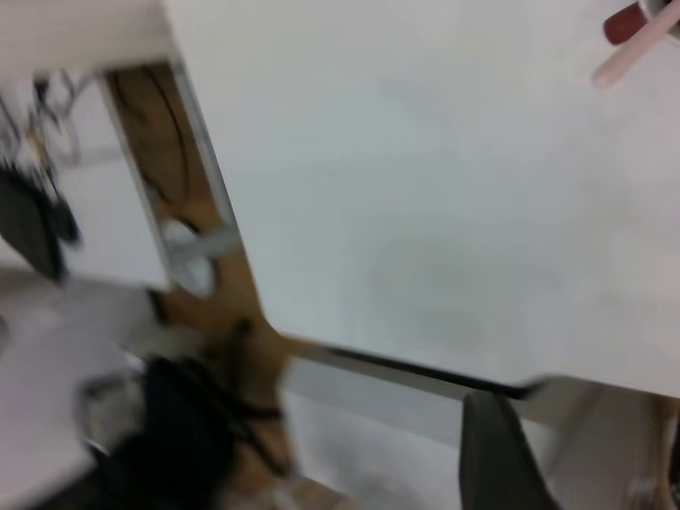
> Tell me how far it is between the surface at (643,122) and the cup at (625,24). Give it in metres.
0.068 metres.
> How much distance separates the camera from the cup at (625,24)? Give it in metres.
0.422 metres.
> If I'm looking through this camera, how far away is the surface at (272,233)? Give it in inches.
31.6 inches.
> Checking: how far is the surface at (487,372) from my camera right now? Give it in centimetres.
64.0 centimetres.
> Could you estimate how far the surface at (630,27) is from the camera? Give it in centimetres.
42.0 centimetres.
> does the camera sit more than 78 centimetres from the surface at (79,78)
Yes.
